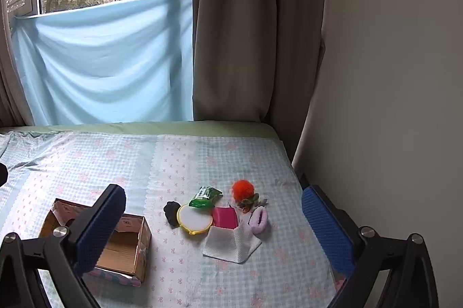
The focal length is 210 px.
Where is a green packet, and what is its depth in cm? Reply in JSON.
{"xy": [205, 196], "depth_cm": 61.7}
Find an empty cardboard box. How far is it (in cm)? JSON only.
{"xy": [123, 249], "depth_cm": 49.5}
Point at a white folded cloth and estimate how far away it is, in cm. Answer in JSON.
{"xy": [231, 244], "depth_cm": 53.0}
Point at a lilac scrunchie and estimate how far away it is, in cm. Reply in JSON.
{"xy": [259, 220], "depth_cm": 55.4}
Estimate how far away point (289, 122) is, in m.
1.007
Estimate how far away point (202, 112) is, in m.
1.060
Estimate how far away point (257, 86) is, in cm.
90.7
